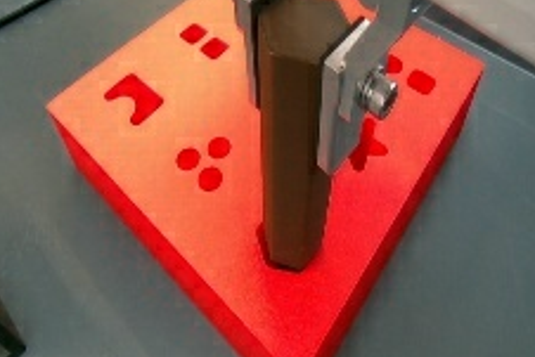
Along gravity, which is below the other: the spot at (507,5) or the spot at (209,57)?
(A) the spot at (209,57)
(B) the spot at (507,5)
(A)
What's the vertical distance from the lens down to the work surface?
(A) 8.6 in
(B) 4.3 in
(A)
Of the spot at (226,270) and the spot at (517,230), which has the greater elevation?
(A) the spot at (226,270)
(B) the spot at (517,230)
(A)
